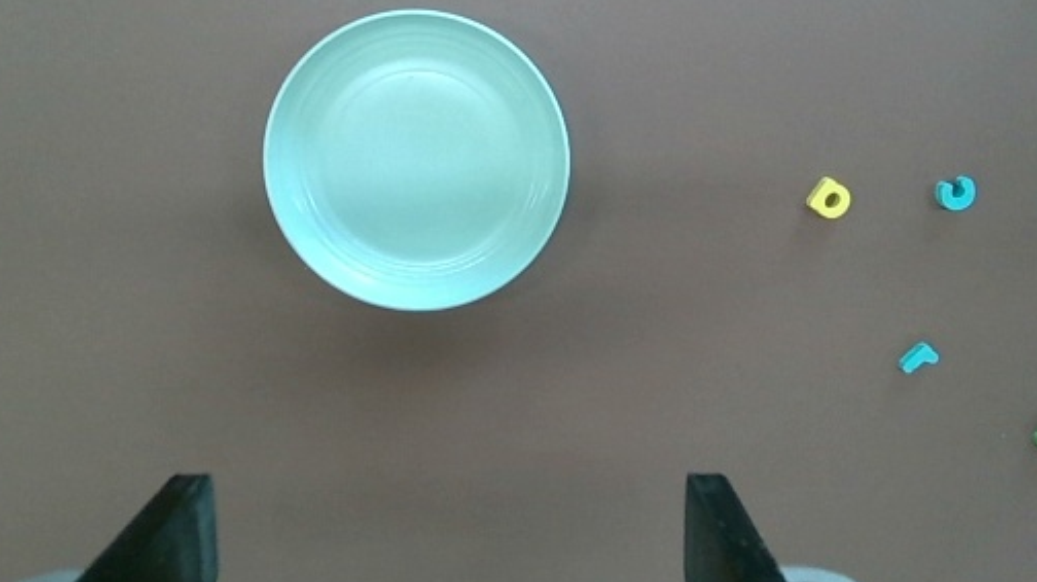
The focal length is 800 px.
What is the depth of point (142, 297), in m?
0.550
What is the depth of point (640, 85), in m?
0.539
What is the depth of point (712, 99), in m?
0.542
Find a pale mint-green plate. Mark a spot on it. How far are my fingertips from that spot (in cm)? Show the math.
Where the fingertips would meet: pixel (452, 491), depth ≈ 16.4 cm
Pale mint-green plate: pixel (416, 149), depth ≈ 53.4 cm
Ahead = object depth - fingertip depth = 53.4 - 16.4 = 37.0 cm
Right of the fingertips ≈ -4.7 cm
Down from the fingertips ≈ -9.0 cm
Straight-line distance = sqrt(ahead^2 + right^2 + down^2) = sqrt(37.0^2 + (-4.7)^2 + (-9.0)^2) = 38.4 cm
